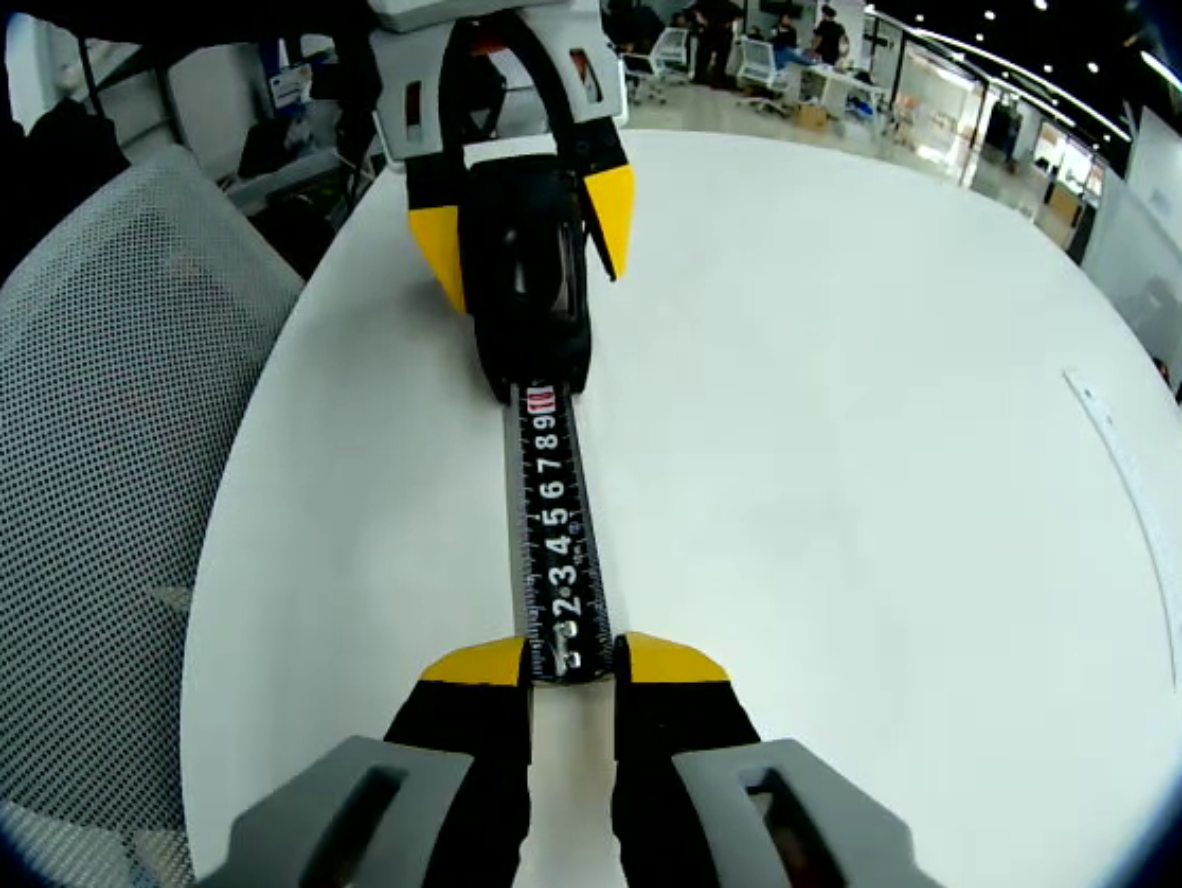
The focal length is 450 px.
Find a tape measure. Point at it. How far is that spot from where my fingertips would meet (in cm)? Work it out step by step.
Where the fingertips would meet: at (588, 620), depth ≈ 12.5 cm
Tape measure: at (562, 577), depth ≈ 12.8 cm
Forward = object depth - fingertip depth = 12.8 - 12.5 = 0.3 cm
Right of the fingertips ≈ -0.8 cm
Down from the fingertips ≈ -1.3 cm
Straight-line distance = √(forward² + right² + down²) = √(0.3² + (-0.8)² + (-1.3)²) = 1.6 cm
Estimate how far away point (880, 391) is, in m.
0.186
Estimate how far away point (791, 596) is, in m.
0.132
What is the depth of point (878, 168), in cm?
41.6
